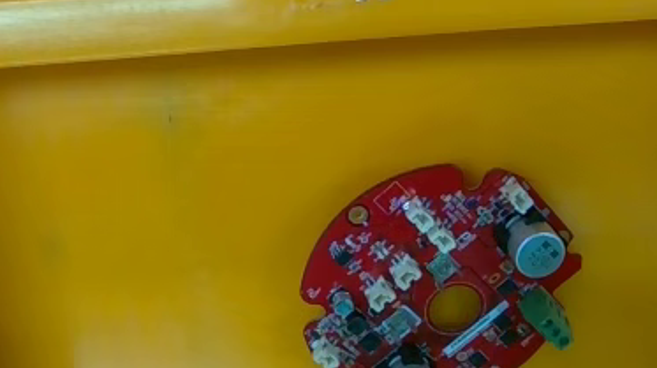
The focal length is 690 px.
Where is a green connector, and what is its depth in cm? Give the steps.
Pixel: (538, 309)
Edge pixels: (524, 294), (572, 341)
Size in the image = √((572 − 524)² + (341 − 294)²) = 67 px
Real size ≈ 2.2 cm
Distance from the camera = focal length × real size ÷ size in the image = 690 × 2.2 ÷ 67 = 22.7 cm
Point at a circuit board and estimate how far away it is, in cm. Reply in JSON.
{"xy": [376, 277], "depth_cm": 22.6}
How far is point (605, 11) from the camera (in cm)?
15.4
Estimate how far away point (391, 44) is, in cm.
21.6
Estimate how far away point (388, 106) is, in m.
0.221
